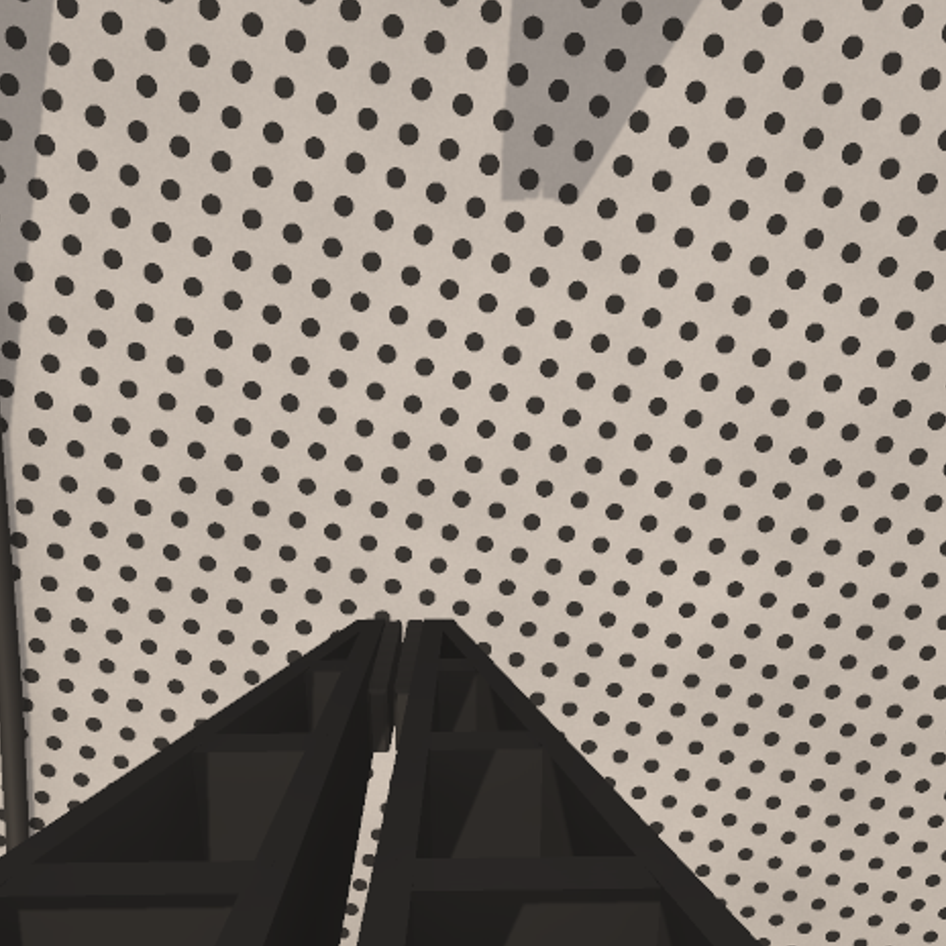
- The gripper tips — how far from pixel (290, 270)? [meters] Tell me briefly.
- The gap is 0.082m.
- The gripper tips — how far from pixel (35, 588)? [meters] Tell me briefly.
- The gap is 0.106m.
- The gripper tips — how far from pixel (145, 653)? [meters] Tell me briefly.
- The gap is 0.091m.
